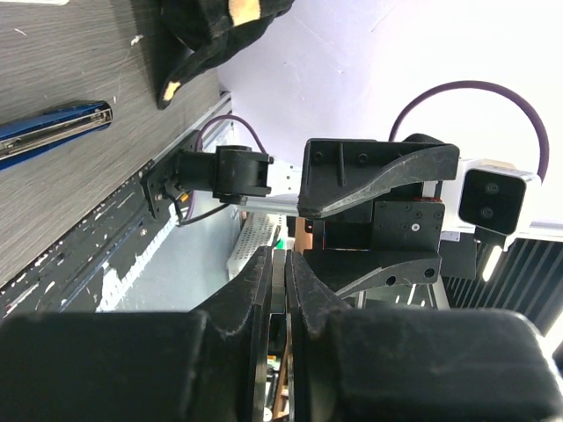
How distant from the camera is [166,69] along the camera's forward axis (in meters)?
0.509

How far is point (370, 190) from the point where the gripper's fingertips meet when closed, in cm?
7.7

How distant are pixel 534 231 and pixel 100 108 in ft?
3.145

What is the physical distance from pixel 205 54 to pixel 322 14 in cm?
36.0

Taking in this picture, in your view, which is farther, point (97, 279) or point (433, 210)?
point (97, 279)

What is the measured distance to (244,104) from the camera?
814 mm

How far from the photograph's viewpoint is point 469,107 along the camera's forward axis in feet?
2.388

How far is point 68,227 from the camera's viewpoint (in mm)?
346

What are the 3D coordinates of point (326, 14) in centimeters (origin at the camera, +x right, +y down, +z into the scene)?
(8.8, -38.7, 67.0)

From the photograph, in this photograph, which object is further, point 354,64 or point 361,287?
point 354,64

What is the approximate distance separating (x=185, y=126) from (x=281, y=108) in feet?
0.942

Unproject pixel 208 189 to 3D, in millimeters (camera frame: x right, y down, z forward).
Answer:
(-116, -36, 548)

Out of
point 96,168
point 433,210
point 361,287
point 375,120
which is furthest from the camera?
point 375,120

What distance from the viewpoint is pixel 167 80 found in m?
0.461

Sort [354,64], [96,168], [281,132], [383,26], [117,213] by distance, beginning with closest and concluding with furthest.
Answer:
[96,168] < [117,213] < [383,26] < [354,64] < [281,132]

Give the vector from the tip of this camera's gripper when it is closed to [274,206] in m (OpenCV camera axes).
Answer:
(-0.017, -0.033, 0.735)

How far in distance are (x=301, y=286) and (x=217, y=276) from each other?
2.539ft

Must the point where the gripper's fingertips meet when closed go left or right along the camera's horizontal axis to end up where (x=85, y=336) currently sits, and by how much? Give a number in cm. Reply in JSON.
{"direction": "left", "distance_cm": 1.7}

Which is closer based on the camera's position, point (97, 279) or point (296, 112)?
point (97, 279)

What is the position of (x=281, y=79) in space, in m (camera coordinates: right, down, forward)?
(0.000, -0.294, 0.763)

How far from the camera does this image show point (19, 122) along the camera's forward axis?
27.0 centimetres

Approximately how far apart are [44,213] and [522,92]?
0.844 meters

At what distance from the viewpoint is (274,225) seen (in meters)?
0.976

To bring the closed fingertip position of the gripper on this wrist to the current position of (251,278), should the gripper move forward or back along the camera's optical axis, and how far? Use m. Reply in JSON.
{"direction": "back", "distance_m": 0.046}

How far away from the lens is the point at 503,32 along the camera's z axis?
0.640 m

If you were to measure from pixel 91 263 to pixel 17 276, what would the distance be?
91 millimetres

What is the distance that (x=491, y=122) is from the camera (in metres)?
0.739
